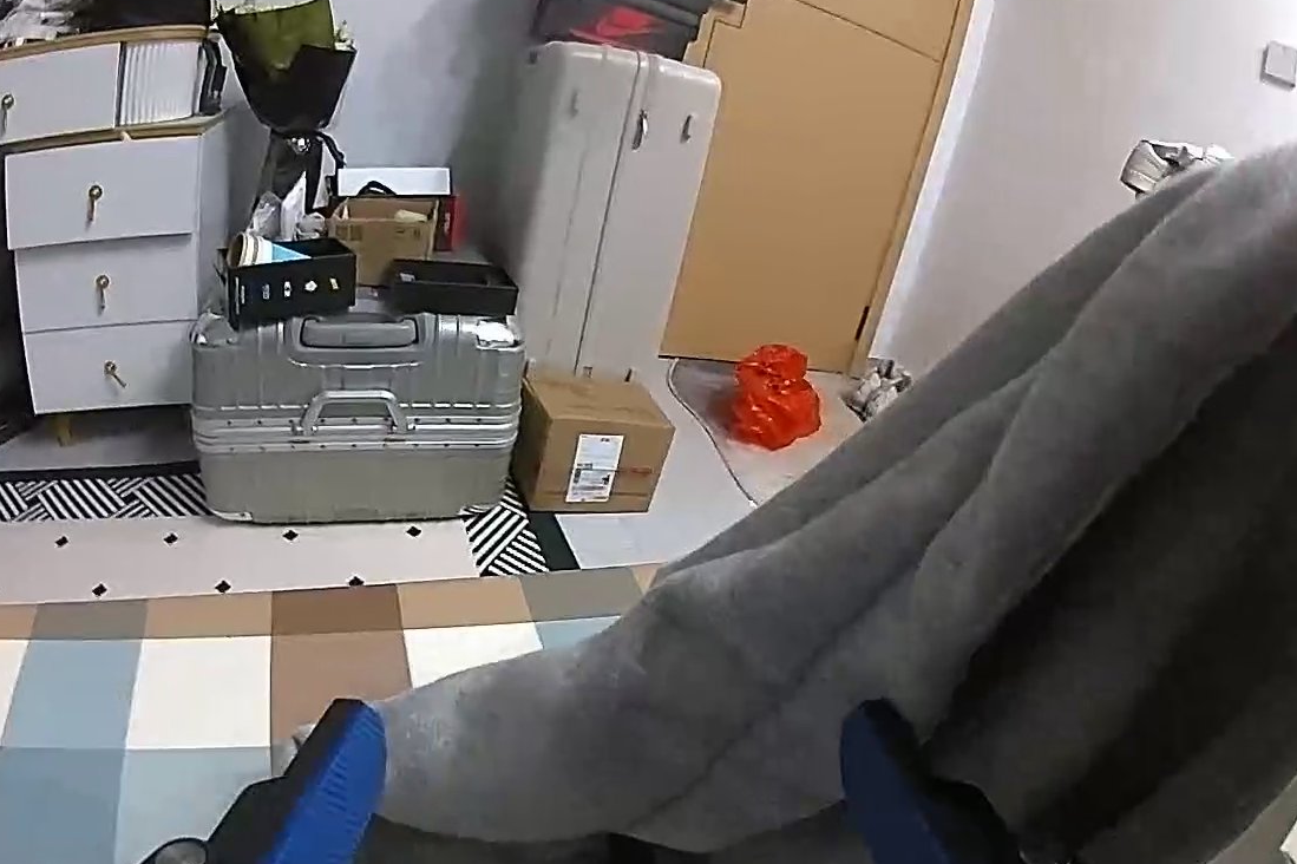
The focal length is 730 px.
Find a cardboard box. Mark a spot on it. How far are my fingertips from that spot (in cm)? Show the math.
Where the fingertips would meet: pixel (605, 713), depth ≈ 13.1 cm
Cardboard box: pixel (595, 457), depth ≈ 123.9 cm
Ahead = object depth − fingertip depth = 123.9 − 13.1 = 110.8 cm
Right of the fingertips ≈ -1.8 cm
Down from the fingertips ≈ -14.8 cm
Straight-line distance = √(ahead² + right² + down²) = √(110.8² + (-1.8)² + (-14.8)²) = 111.8 cm
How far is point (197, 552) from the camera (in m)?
0.99
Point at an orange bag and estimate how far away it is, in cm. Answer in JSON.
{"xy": [775, 410], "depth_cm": 162.2}
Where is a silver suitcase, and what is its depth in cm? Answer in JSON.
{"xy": [359, 416], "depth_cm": 109.9}
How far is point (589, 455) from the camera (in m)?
1.23
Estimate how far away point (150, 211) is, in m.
1.00
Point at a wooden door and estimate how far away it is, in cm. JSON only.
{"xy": [846, 50], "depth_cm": 159.1}
